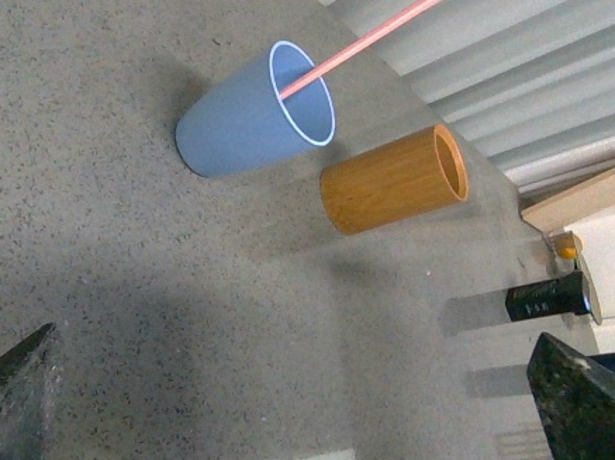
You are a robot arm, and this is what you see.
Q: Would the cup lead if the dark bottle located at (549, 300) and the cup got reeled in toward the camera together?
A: yes
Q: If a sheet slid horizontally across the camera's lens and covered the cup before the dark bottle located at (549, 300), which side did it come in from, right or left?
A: left
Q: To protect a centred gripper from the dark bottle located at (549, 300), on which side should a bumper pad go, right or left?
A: right
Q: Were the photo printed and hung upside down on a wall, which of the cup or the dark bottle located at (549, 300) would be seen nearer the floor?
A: the cup
